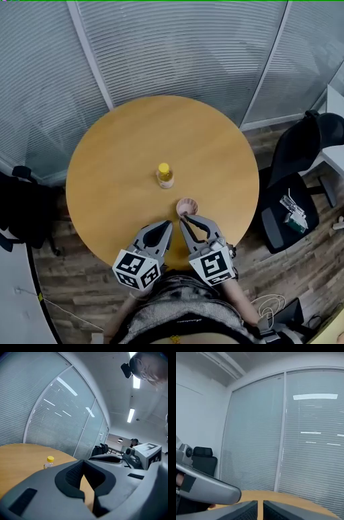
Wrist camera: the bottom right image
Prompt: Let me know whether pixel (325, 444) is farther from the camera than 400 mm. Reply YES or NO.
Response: YES.

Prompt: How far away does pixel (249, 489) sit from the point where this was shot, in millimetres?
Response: The depth is 972 mm.

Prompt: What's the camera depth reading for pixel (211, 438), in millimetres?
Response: Somewhere near 1502 mm.

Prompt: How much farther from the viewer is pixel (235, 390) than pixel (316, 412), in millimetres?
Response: Roughly 814 mm.

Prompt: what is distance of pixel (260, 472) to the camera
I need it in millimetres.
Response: Depth: 956 mm.

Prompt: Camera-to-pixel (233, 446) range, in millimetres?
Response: I'd estimate 1293 mm.

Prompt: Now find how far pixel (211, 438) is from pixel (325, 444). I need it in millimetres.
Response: Roughly 1768 mm in a straight line.

